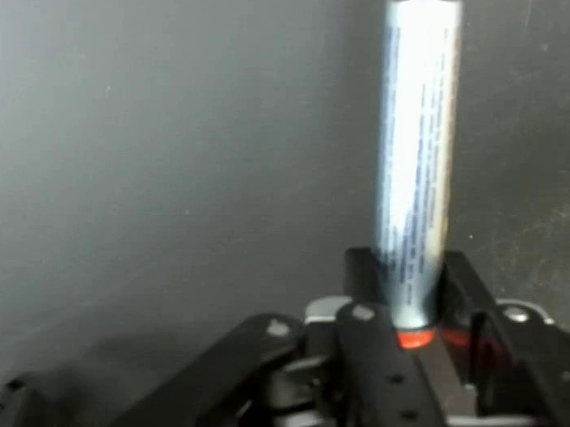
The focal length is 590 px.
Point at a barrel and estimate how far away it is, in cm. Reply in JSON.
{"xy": [419, 149], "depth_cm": 15.0}
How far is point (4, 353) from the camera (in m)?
0.282
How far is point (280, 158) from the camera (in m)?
0.247
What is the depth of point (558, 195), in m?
0.262
